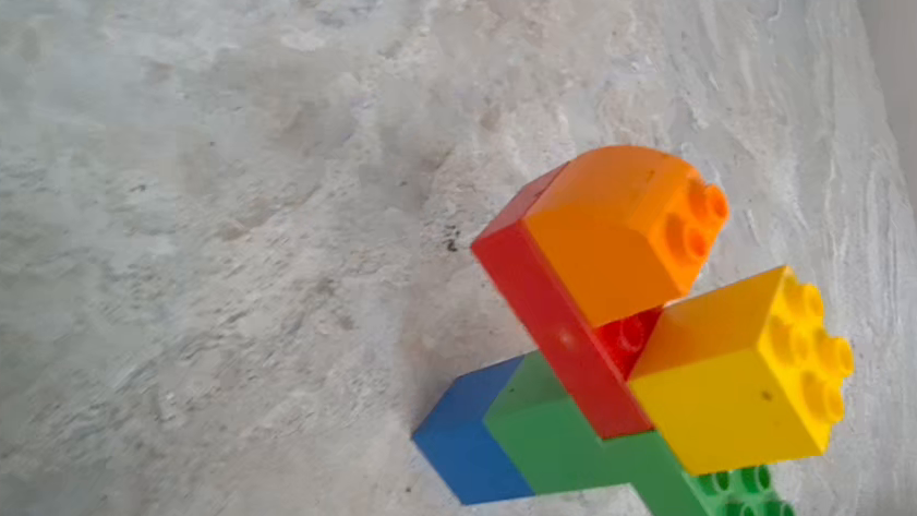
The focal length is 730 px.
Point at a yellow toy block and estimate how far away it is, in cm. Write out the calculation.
Pixel: (737, 375)
Opposite edges: (646, 413), (849, 344)
Span in the image = √((849 − 646)² + (413 − 344)²) = 214 px
Real span ≈ 5.2 cm
Distance from the camera = focal length × real span ÷ span in the image = 730 × 5.2 ÷ 214 = 17.7 cm
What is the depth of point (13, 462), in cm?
17.1
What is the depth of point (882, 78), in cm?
78.9
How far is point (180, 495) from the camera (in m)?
0.19
